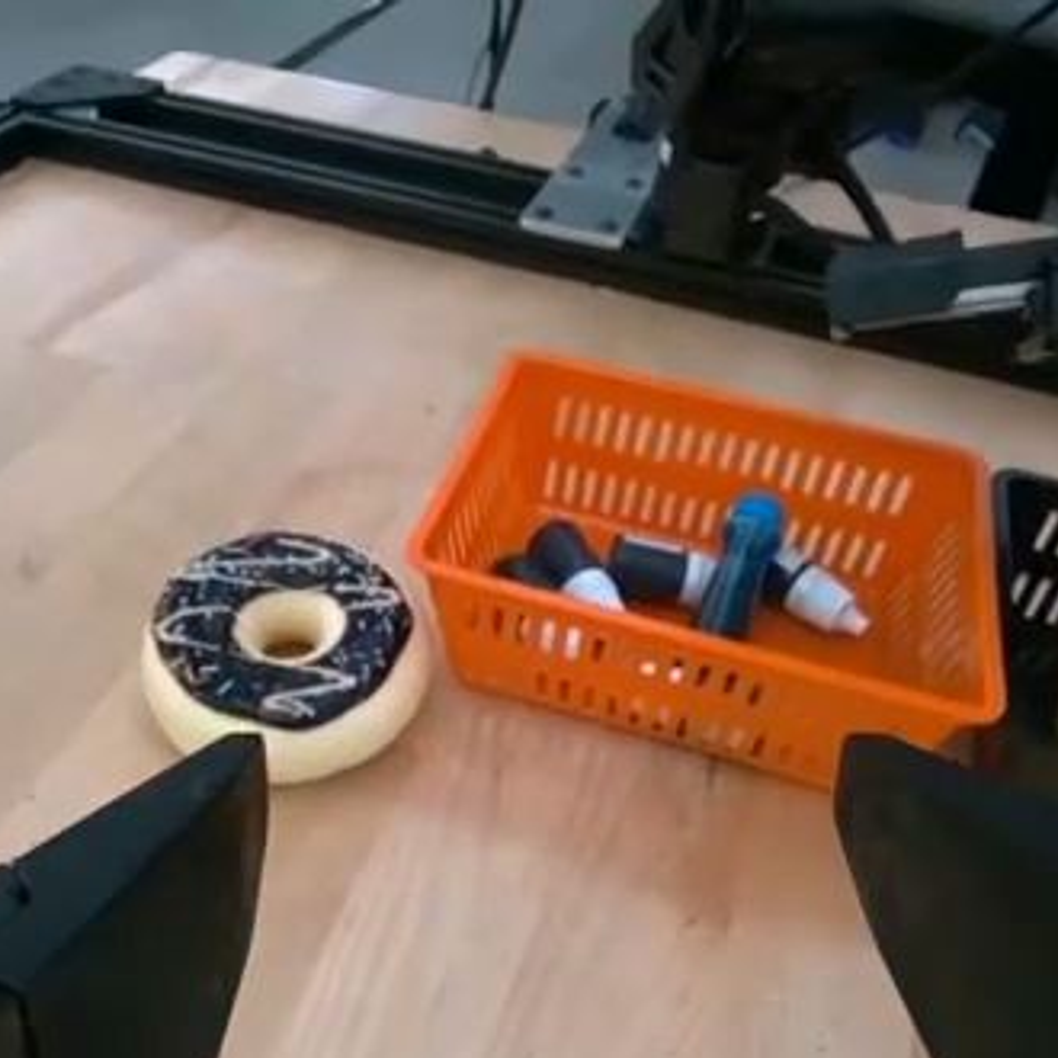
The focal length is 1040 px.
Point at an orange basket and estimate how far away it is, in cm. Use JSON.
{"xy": [620, 450], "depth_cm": 35.2}
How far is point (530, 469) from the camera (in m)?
0.360
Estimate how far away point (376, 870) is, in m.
0.271
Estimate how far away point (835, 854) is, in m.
0.282
